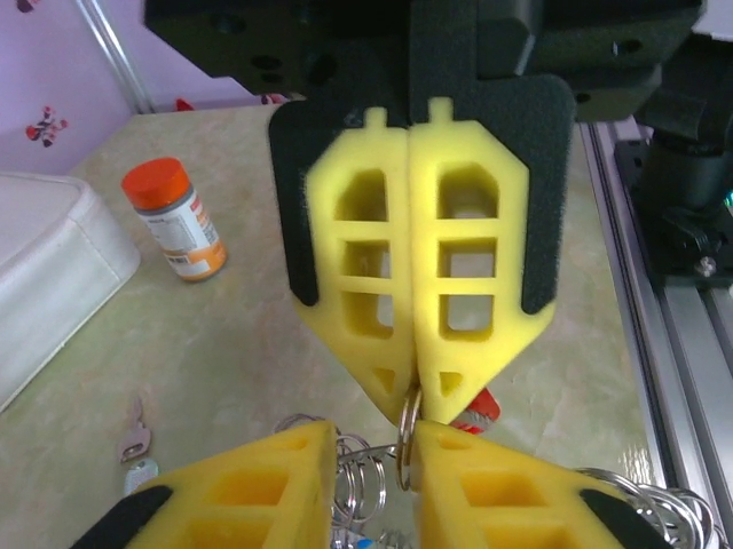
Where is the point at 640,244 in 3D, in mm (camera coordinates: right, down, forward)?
(228, -25, 372)

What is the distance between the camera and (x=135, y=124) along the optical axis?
0.75 m

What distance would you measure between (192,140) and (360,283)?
0.67 m

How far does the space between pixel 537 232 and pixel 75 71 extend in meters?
0.84

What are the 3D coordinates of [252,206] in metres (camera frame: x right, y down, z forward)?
(-0.130, -0.077, 0.514)

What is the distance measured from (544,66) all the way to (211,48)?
72 mm

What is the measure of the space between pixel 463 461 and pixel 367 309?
0.04 meters

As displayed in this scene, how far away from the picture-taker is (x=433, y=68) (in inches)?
2.88

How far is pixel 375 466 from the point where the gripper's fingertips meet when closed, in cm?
19.7

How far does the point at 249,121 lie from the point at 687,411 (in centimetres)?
63.6

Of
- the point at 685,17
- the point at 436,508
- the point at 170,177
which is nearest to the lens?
the point at 436,508

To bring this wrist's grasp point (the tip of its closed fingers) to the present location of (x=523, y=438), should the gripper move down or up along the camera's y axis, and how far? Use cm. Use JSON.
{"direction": "down", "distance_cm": 7.2}

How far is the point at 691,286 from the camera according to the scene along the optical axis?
0.34 m

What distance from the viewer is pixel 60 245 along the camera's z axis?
0.38 m

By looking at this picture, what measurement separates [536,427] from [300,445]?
0.24 meters

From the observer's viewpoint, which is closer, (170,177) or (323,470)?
(323,470)

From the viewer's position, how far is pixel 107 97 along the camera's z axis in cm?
75.2

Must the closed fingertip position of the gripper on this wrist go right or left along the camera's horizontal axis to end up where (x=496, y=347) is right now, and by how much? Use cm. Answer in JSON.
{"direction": "right", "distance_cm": 2.4}

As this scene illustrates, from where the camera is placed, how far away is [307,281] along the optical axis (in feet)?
0.30

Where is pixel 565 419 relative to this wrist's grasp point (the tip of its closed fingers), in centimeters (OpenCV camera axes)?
(12.4, 6.2, 18.6)

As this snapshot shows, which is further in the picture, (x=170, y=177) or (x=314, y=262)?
(x=170, y=177)

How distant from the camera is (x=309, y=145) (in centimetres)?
8.2

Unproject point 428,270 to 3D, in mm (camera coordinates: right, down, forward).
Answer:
(12, -1, 84)

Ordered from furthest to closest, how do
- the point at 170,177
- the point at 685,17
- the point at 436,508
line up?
the point at 170,177
the point at 685,17
the point at 436,508

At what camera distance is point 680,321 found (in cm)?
31.7

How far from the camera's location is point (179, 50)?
93mm

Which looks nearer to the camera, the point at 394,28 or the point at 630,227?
the point at 394,28
